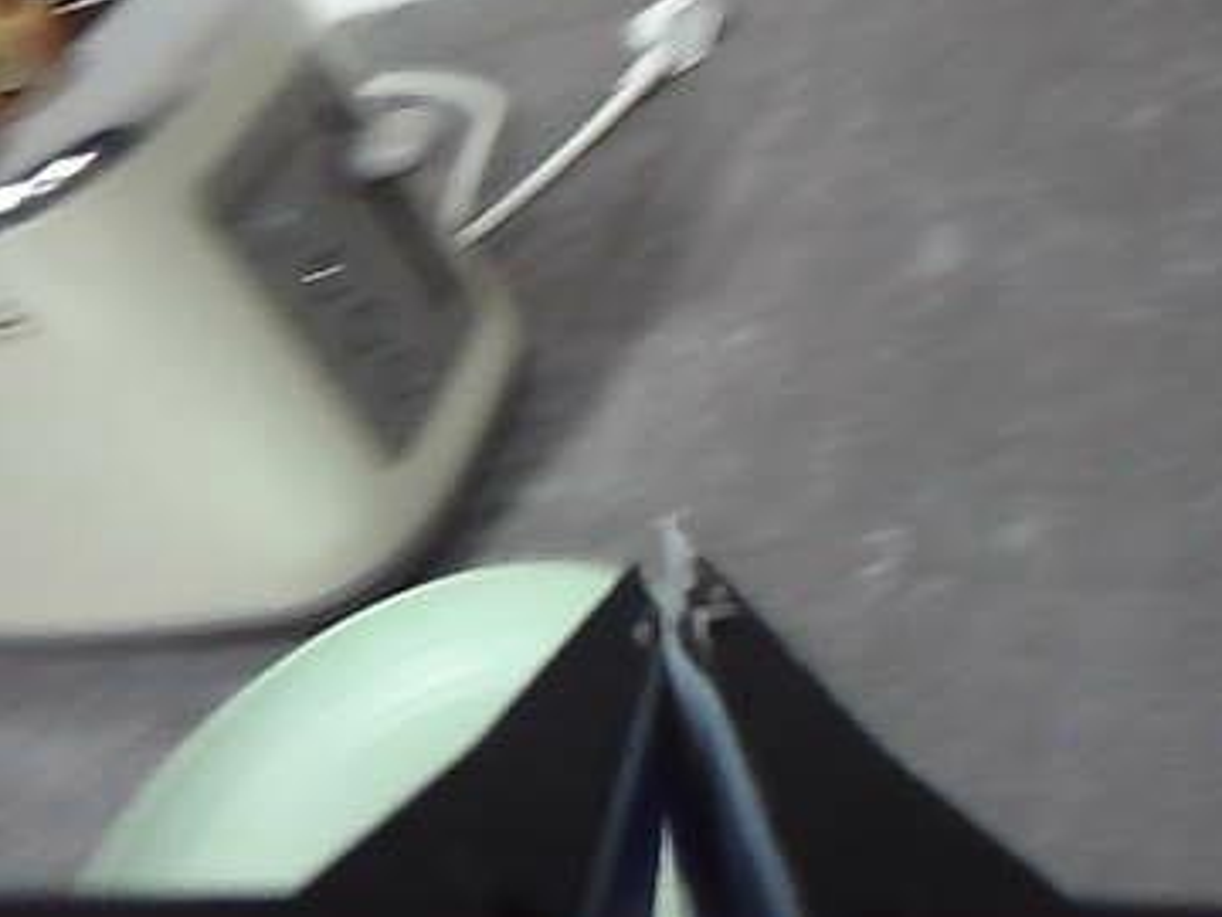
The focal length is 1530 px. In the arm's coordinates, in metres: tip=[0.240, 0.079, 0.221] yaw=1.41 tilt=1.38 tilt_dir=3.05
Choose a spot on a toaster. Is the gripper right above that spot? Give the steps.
Toaster: pixel (66, 385)
Going straight down, the gripper lands: below the picture
Error right in the picture ≈ -0.207 m
Error up in the picture ≈ 0.241 m
Picture right, in the arm's axes = (cos(yaw), sin(yaw)) = (cos(1.41), sin(1.41)) = (0.160, 0.987)
Picture up, in the arm's axes = (-sin(yaw), cos(yaw)) = (-0.987, 0.160)
Move = error right × picture right + error up × picture up = -0.207 × (0.160, 0.987) + 0.241 × (-0.987, 0.160) = (-0.271, -0.166) m
Goal = tip + move = (0.240, 0.079) + (-0.271, -0.166) = (-0.031, -0.087) m
Length of the move = √((-0.271)² + (-0.166)²) = 0.318 m
Lined up (within 0.02 m)? 0.318 ≥ 0.02, so no
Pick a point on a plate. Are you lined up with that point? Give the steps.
Plate: pixel (361, 759)
Going straight down, the gripper lands: below the picture
Error right in the picture ≈ -0.167 m
Error up in the picture ≈ 0.192 m
Picture right, in the arm's axes = (cos(yaw), sin(yaw)) = (cos(1.41), sin(1.41)) = (0.160, 0.987)
Picture up, in the arm's axes = (-sin(yaw), cos(yaw)) = (-0.987, 0.160)
Move = error right × picture right + error up × picture up = -0.167 × (0.160, 0.987) + 0.192 × (-0.987, 0.160) = (-0.216, -0.134) m
Goal = tip + move = (0.240, 0.079) + (-0.216, -0.134) = (0.024, -0.055) m
Length of the move = √((-0.216)² + (-0.134)²) = 0.254 m
Lined up (within 0.02 m)? 0.254 ≥ 0.02, so no
